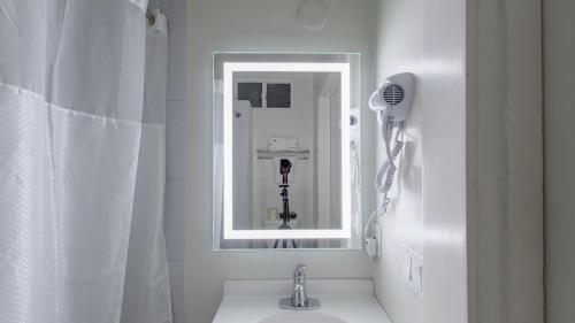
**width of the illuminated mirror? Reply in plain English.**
I'd say 0.57 m.

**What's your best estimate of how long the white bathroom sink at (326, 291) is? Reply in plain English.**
0.60 m end to end.

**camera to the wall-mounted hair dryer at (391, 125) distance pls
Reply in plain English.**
Roughly 1.30 m from the viewpoint.

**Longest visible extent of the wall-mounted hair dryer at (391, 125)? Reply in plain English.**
around 0.55 m

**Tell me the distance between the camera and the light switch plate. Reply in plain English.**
1.23 m, roughly.

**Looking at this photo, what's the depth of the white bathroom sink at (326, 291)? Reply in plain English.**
Depth: 1.64 m.

